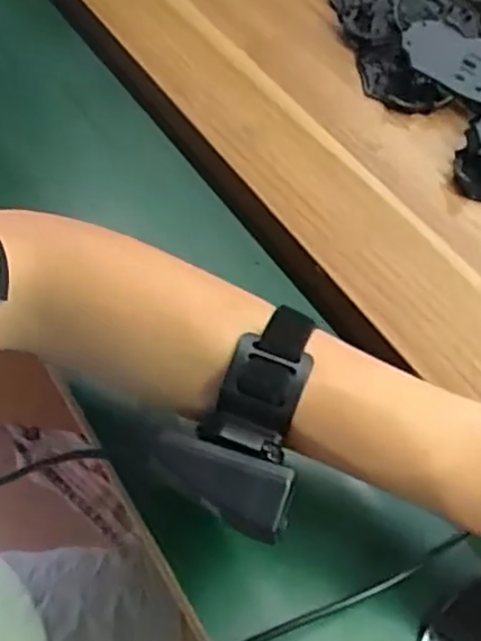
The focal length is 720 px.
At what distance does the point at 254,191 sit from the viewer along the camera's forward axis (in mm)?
529

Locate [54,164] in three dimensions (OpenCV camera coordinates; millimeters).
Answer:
(-159, -133, 607)

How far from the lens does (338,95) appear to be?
0.60m

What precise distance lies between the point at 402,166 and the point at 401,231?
0.233ft

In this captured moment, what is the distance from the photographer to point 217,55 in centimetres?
61.1

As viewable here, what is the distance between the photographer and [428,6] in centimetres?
65.1

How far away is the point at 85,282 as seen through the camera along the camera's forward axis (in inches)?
13.76

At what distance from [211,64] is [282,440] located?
1.238 feet

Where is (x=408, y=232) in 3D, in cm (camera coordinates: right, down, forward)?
(11.7, -6.2, 51.6)

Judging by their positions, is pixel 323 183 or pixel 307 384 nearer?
pixel 307 384

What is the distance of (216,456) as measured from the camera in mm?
337

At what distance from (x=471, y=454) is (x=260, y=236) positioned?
0.25 m

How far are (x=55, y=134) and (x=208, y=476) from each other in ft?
1.26

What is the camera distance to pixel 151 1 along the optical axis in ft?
2.13

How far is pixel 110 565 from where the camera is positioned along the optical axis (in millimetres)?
529

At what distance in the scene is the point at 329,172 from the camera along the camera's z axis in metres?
0.54

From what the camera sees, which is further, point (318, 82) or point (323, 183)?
point (318, 82)

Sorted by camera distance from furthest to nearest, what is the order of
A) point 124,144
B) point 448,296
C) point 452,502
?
point 124,144 → point 448,296 → point 452,502

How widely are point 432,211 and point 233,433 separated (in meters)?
0.27

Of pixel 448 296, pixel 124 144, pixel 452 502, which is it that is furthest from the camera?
pixel 124 144

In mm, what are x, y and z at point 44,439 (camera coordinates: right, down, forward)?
(-336, 204, 1218)

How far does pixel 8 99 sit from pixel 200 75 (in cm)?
17.0
